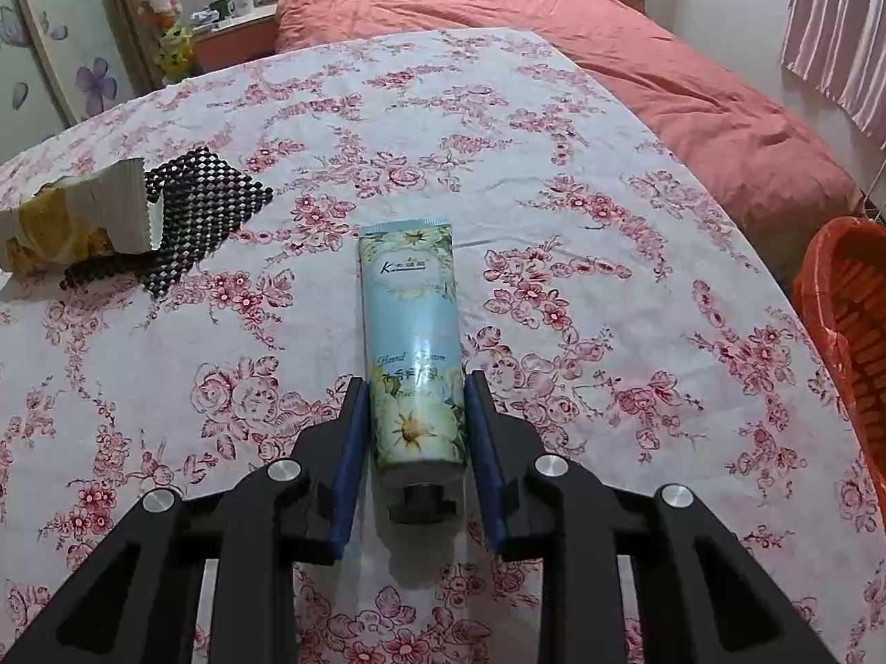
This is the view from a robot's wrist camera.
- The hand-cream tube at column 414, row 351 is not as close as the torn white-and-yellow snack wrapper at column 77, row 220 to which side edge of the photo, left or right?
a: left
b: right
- a
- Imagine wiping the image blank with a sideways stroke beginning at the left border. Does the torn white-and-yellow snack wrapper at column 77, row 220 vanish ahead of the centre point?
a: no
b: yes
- b
